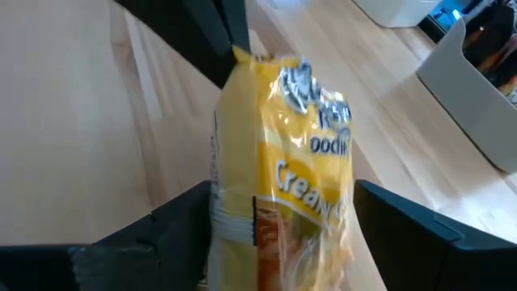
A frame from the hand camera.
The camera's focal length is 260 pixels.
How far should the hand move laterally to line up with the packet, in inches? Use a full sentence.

The lateral move that lines the hand up with the packet is 0.2 in left.

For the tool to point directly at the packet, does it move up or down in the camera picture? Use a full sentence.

Pointing the TCP at the packet means moving it in the image up.

